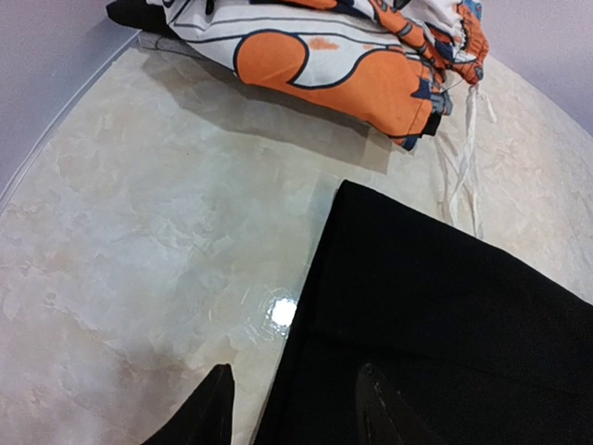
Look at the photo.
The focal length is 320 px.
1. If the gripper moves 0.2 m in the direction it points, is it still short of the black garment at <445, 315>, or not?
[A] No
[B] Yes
[A]
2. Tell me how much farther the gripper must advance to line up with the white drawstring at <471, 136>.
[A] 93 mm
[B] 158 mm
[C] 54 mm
[B]
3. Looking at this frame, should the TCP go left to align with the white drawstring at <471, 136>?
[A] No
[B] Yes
[A]
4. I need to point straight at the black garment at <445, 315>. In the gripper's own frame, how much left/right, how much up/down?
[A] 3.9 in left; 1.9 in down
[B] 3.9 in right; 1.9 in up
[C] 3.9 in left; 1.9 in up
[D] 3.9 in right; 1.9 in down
[D]
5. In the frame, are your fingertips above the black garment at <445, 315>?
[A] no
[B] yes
[A]
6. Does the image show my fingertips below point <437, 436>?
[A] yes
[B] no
[B]
